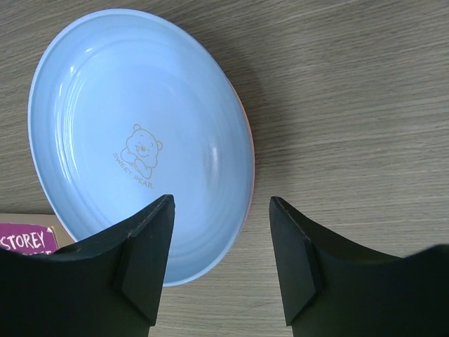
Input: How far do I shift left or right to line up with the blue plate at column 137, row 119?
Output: left: 0.068 meters
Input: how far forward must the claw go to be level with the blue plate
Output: around 0.088 meters
